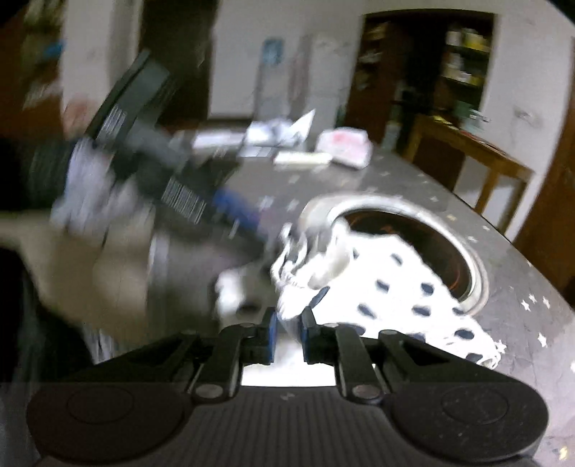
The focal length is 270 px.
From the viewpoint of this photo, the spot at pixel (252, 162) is 1.9 ft away.
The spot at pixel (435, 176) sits 7.9 ft from the camera.
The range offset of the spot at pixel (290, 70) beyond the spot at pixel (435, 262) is 8.9 ft.
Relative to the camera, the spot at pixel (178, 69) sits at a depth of 9.1 ft.
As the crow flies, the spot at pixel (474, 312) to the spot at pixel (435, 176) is 8.6 ft.
